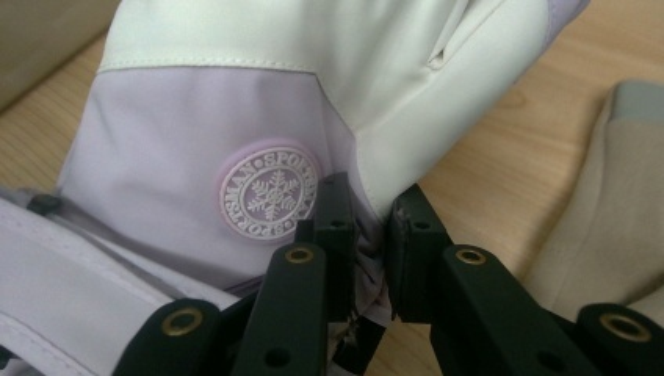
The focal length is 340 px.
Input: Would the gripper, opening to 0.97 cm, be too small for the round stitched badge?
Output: Yes.
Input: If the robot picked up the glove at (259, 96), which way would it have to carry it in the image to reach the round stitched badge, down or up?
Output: down
